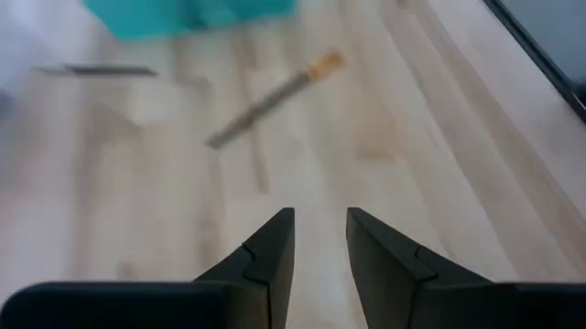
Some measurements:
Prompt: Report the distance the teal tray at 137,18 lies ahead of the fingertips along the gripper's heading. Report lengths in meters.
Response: Roughly 0.29 m.

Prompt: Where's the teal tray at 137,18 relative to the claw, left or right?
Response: Easy: left.

